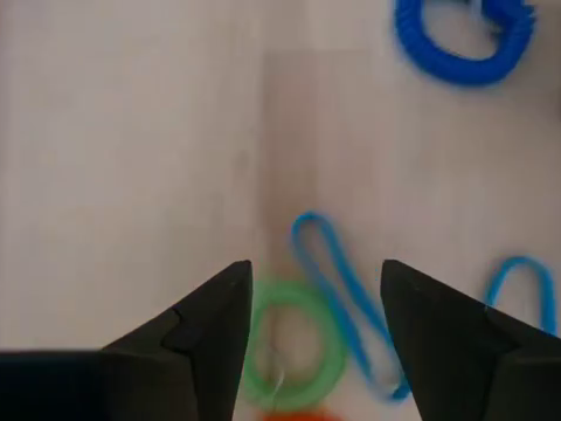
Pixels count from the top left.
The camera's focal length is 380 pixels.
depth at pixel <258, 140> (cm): 15.6
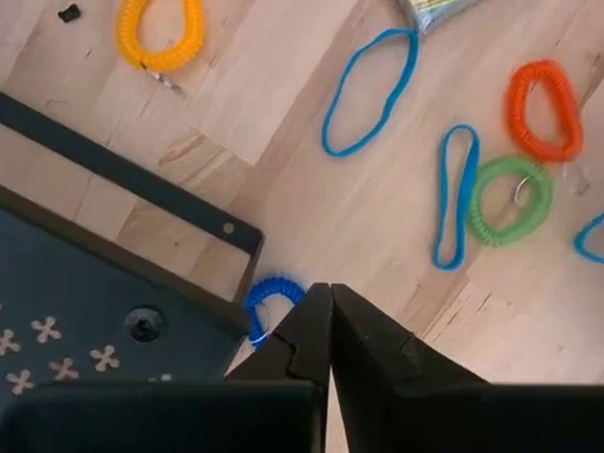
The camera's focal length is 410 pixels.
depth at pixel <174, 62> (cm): 21.3
